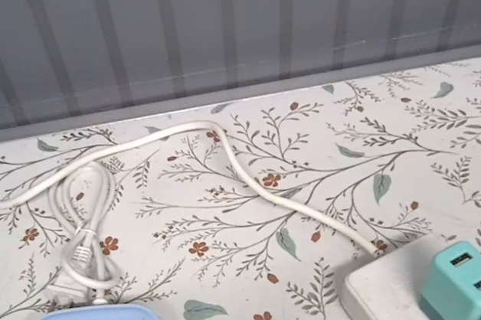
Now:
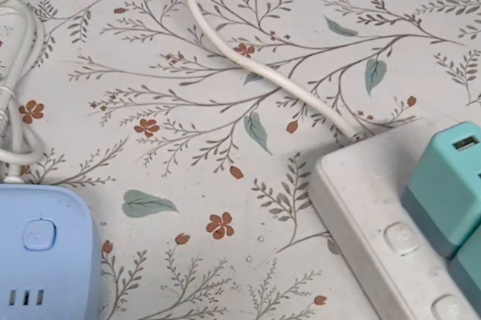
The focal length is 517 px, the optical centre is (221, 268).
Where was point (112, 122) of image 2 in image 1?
[171, 247]
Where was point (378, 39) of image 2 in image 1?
[382, 157]
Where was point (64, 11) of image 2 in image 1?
[129, 163]
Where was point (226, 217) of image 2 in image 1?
[266, 315]
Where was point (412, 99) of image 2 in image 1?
[414, 204]
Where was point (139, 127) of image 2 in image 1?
[192, 249]
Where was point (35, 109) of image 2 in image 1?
[111, 242]
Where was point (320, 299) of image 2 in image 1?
out of view
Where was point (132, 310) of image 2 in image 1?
out of view
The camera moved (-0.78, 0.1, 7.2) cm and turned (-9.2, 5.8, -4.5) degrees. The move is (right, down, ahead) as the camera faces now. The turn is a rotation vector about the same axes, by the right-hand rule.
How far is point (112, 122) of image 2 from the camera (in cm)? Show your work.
In image 1: (171, 247)
Lens distortion: small, but non-square pixels can throw off triangulation
Estimated depth ~ 32.7 cm
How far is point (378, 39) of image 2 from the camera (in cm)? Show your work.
In image 1: (382, 157)
Lens distortion: small, but non-square pixels can throw off triangulation
Estimated depth ~ 36.9 cm
